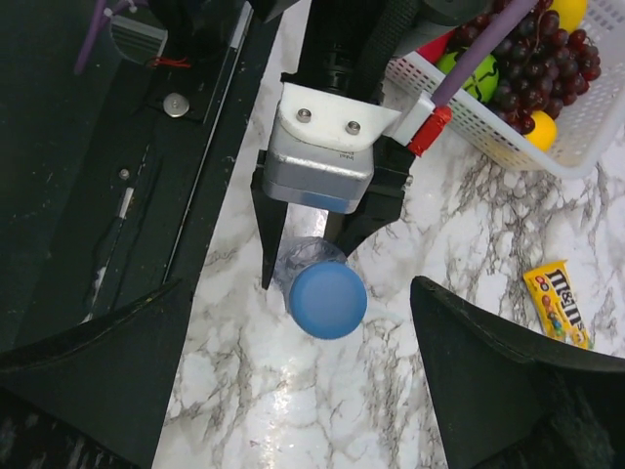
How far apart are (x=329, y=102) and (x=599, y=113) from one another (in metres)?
0.464

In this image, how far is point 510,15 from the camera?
125mm

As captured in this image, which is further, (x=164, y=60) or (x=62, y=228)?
(x=164, y=60)

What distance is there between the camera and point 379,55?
193mm

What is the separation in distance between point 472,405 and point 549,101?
0.522 meters

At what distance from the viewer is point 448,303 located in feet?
0.366

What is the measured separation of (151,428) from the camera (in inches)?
4.47

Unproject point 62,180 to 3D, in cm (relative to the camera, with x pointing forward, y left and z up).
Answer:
(42.4, 28.3, 6.3)

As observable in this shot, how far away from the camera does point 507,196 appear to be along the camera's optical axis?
521 millimetres

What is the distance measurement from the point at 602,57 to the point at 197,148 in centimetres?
54.6

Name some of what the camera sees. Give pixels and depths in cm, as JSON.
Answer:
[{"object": "blue cap", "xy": [327, 299], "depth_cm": 15.5}]

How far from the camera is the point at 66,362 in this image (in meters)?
0.075

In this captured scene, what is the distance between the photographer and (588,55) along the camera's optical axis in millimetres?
483

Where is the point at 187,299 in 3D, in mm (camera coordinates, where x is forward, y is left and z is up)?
(146, 49, -24)

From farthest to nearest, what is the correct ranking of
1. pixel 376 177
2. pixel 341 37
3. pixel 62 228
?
1. pixel 62 228
2. pixel 341 37
3. pixel 376 177

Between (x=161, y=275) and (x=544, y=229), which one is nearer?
(x=161, y=275)

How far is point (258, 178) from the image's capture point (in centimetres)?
20.4

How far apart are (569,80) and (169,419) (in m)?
0.624
